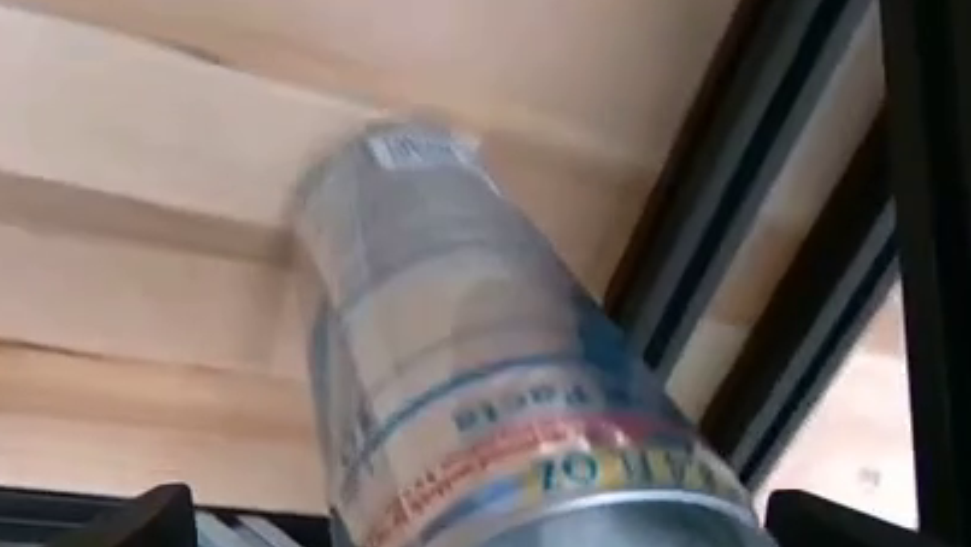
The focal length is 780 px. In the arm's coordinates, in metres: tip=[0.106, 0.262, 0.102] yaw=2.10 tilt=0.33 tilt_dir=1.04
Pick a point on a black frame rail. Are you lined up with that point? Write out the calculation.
Black frame rail: pixel (955, 215)
Where the gripper would land: (503, 516)
Error right in the picture: about 0.082 m
Error up in the picture: about 0.026 m
Picture right, in the arm's axes = (cos(yaw), sin(yaw)) = (cos(2.10), sin(2.10)) = (-0.505, 0.863)
Picture up, in the arm's axes = (-sin(yaw), cos(yaw)) = (-0.863, -0.505)
Move = error right * picture right + error up * picture up = 0.082 * (-0.505, 0.863) + 0.026 * (-0.863, -0.505) = (-0.064, 0.058) m
Target = tip + move = (0.106, 0.262) + (-0.064, 0.058) = (0.042, 0.320) m
Distance to move = sqrt((-0.064)^2 + 0.058^2) = 0.086 m
Lined up (within 0.02 m)? 0.086 >= 0.02, so no
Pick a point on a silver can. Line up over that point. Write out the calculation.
Silver can: pixel (521, 492)
Where the gripper would land: (503, 516)
Error right in the picture: about -0.002 m
Error up in the picture: about 0.017 m
Picture right, in the arm's axes = (cos(yaw), sin(yaw)) = (cos(2.10), sin(2.10)) = (-0.505, 0.863)
Picture up, in the arm's axes = (-sin(yaw), cos(yaw)) = (-0.863, -0.505)
Move = error right * picture right + error up * picture up = -0.002 * (-0.505, 0.863) + 0.017 * (-0.863, -0.505) = (-0.014, -0.010) m
Target = tip + move = (0.106, 0.262) + (-0.014, -0.010) = (0.092, 0.252) m
Distance to move = sqrt((-0.014)^2 + (-0.010)^2) = 0.017 m
Lined up before the move (within 0.02 m)? 0.017 < 0.02, so yes
